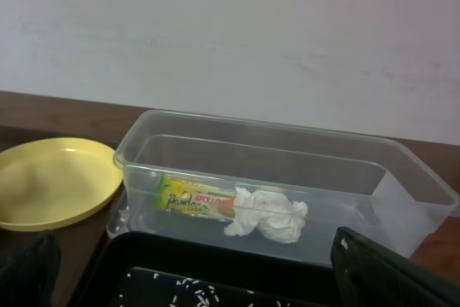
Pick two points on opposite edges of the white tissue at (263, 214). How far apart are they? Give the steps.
True span ≈ 6.5 cm
Opposite edges: (234, 211), (303, 220)
Apparent span = √((303 − 234)² + (220 − 211)²) = 70 px
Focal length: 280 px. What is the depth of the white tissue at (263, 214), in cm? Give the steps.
Distance from the camera = focal length × true span ÷ apparent span = 280 × 6.5 ÷ 70 = 26.0 cm
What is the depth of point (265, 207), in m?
0.26
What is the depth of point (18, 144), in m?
0.44
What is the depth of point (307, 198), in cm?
24.4
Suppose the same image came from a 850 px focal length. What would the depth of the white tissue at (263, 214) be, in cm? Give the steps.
Distance from the camera = focal length × true span ÷ apparent span = 850 × 6.5 ÷ 70 = 78.9 cm
